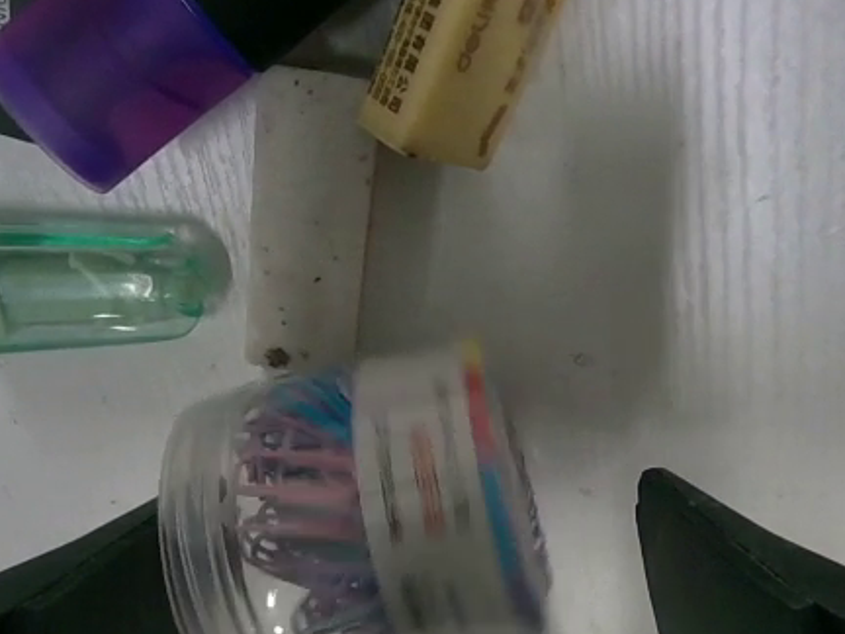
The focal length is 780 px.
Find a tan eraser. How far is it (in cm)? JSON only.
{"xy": [482, 4], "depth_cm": 10.8}
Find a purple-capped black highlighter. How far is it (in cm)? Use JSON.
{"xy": [173, 8], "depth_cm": 10.7}
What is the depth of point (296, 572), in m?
0.109
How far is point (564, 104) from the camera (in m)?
0.133
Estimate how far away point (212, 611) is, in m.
0.109
